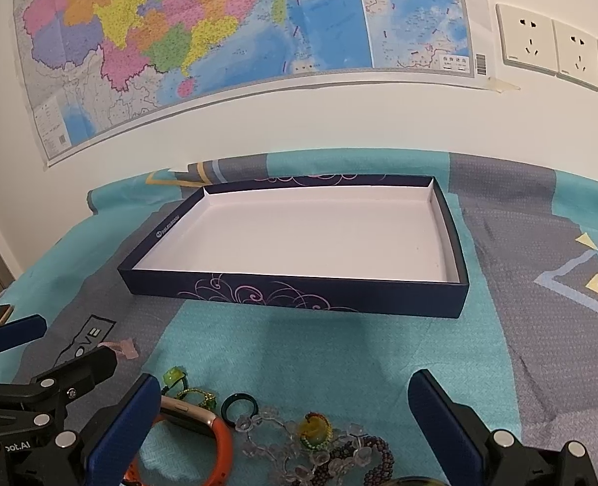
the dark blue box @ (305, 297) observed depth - 213 millimeters
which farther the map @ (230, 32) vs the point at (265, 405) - the map @ (230, 32)
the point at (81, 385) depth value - 102 millimeters
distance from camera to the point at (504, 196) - 349 millimeters
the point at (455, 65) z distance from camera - 307 millimeters
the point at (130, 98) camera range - 442 millimeters
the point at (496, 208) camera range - 299 millimeters
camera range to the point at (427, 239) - 271 millimeters
